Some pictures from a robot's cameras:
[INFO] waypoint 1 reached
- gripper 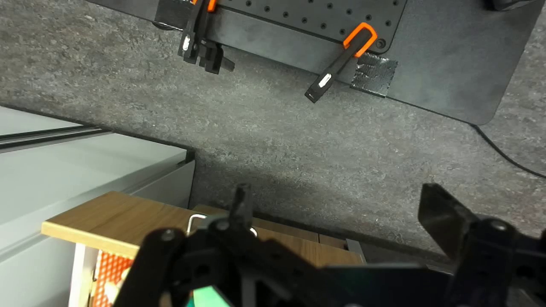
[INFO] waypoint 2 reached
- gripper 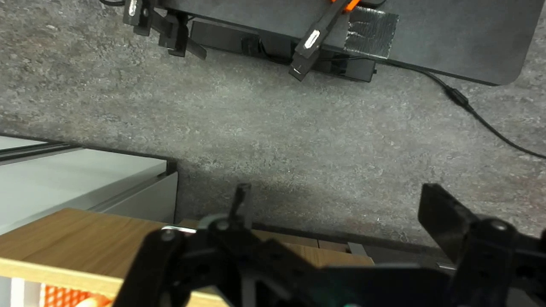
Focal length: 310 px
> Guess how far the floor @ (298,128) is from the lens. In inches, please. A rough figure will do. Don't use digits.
forty-four inches
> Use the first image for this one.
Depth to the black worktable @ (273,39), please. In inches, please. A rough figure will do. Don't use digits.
seventeen inches
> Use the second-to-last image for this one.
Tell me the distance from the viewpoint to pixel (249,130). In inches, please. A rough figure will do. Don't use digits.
forty-eight inches
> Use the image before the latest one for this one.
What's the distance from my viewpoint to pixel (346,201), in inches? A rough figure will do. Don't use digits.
forty-eight inches
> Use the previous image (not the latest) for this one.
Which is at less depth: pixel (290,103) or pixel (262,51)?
pixel (262,51)
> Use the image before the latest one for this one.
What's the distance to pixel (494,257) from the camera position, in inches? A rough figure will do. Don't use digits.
four inches
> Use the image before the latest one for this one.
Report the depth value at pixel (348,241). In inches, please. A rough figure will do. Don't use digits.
forty-one inches
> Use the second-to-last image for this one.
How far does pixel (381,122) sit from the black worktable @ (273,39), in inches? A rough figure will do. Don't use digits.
thirty-three inches
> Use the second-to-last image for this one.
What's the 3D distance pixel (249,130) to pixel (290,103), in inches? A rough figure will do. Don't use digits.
eight inches
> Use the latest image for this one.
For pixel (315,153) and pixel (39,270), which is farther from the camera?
pixel (315,153)
